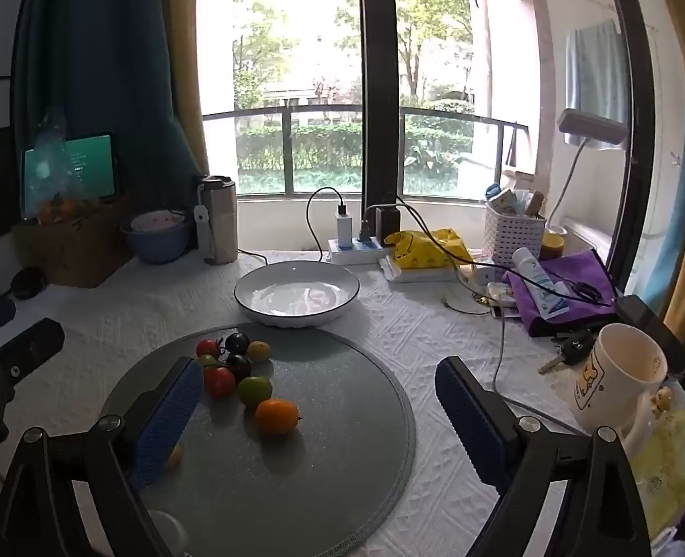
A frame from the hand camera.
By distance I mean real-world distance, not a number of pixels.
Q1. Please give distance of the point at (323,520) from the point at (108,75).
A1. Around 33.6 in

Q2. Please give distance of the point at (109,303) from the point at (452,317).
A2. Around 21.4 in

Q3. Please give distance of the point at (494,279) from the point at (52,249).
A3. Around 32.3 in

